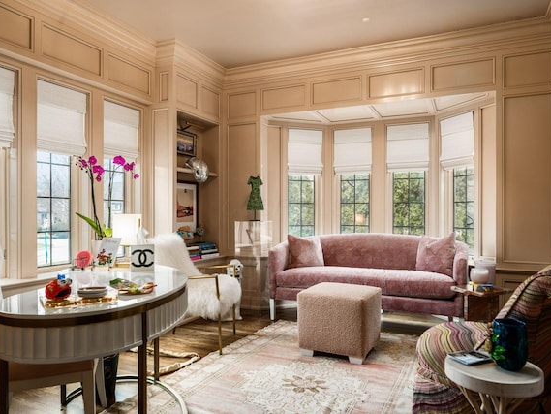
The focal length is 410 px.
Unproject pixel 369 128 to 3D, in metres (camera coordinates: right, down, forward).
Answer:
(1.21, -1.01, 5.25)

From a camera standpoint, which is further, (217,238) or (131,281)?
(217,238)

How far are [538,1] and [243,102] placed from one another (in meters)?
3.14

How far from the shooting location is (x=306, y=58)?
4662mm

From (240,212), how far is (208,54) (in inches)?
73.1

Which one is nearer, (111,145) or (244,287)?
(111,145)

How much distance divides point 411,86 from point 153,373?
359 centimetres

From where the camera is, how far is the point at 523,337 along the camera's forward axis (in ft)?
5.43

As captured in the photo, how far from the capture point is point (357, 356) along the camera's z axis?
3.18 meters

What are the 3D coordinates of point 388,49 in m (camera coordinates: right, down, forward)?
(1.19, -1.65, 4.29)

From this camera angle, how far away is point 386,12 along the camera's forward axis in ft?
11.7

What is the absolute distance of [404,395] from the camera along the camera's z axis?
8.65 ft

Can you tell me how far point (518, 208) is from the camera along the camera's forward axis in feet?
12.6

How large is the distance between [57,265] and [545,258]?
14.3ft

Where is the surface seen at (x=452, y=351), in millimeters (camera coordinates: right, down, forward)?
(941, 766, 2163)

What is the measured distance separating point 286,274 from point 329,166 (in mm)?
1722

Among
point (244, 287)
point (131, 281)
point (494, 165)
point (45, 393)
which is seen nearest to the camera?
point (131, 281)

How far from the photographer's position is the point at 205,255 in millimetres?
4858

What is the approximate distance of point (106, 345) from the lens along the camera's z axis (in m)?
1.65

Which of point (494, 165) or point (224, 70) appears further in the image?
point (224, 70)

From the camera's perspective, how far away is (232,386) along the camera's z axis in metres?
2.79

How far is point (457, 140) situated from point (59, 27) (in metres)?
4.07

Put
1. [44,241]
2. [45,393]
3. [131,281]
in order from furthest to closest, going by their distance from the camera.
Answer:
1. [44,241]
2. [45,393]
3. [131,281]
